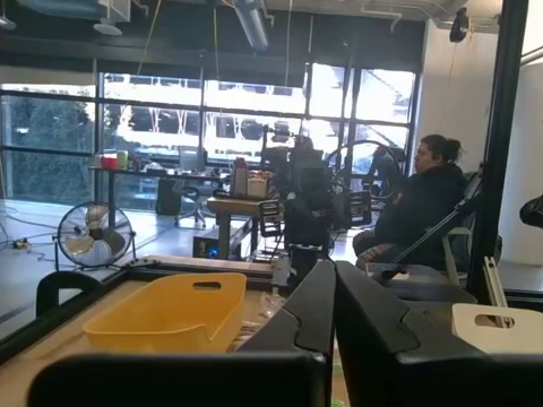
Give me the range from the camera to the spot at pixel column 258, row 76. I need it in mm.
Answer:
Close to 4450 mm.
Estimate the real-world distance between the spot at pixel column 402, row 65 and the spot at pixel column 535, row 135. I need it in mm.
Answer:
1684 mm
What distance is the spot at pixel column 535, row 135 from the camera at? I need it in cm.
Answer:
370.9 cm or so.
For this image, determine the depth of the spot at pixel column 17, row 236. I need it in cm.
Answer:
It's 395.5 cm away.
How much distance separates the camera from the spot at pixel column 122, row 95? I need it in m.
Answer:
Close to 4.627 m.
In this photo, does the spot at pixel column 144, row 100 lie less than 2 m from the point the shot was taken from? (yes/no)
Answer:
No.
